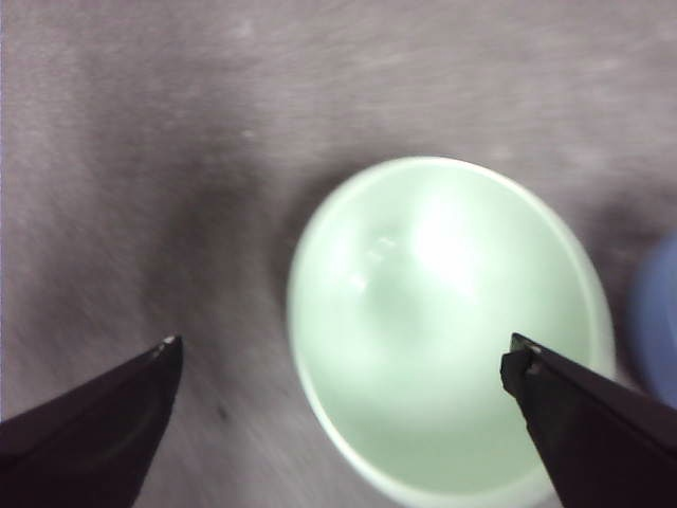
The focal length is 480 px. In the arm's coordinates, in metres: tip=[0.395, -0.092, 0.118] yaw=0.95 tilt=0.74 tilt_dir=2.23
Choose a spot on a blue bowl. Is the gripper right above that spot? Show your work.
Blue bowl: at (654, 291)
Spot straight below the gripper: (313, 370)
Gap right in the picture ≈ 0.178 m
Gap up in the picture ≈ 0.045 m
Picture right, in the arm's axes = (cos(yaw), sin(yaw)) = (cos(0.95), sin(0.95)) = (0.582, 0.813)
Picture up, in the arm's axes = (-sin(yaw), cos(yaw)) = (-0.813, 0.582)
Move = gap right × picture right + gap up × picture up = 0.178 × (0.582, 0.813) + 0.045 × (-0.813, 0.582) = (0.067, 0.171) m
New position = tip + move = (0.395, -0.092) + (0.067, 0.171) = (0.462, 0.079) m
Distance to move = √(0.067² + 0.171²) = 0.184 m
Lined up (within 0.02 m)? 0.184 ≥ 0.02, so no
